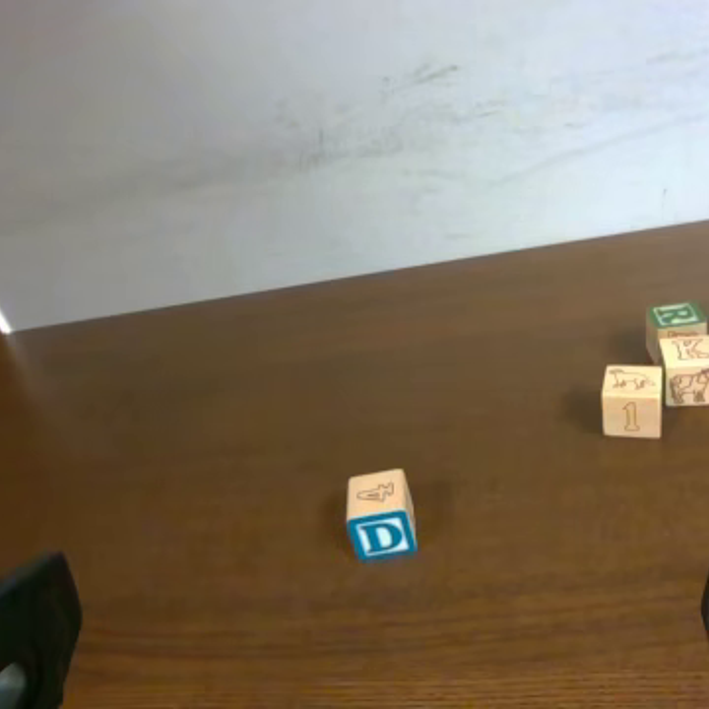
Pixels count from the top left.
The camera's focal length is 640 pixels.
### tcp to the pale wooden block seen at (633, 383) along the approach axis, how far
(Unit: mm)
It's 238 millimeters.

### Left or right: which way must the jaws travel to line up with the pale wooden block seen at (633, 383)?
Should be right.

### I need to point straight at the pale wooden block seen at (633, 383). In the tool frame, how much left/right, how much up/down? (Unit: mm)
Go 129 millimeters to the right and 95 millimeters down.

